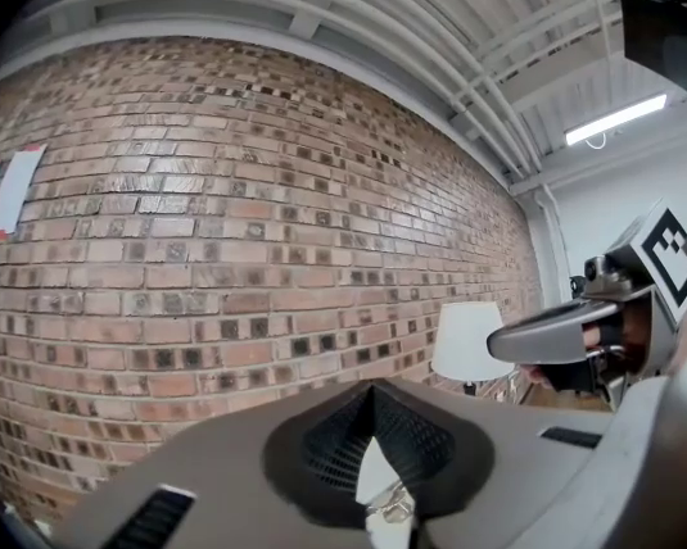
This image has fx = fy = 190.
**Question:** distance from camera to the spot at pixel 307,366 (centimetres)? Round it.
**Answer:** 47 centimetres

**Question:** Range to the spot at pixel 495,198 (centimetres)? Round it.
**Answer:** 142 centimetres

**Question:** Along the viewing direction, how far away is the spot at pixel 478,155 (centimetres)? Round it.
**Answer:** 142 centimetres

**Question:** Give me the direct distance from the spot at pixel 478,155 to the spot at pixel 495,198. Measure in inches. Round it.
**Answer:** 17 inches

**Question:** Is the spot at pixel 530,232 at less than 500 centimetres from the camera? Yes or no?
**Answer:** yes

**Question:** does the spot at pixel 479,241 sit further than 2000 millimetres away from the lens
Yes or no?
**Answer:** no

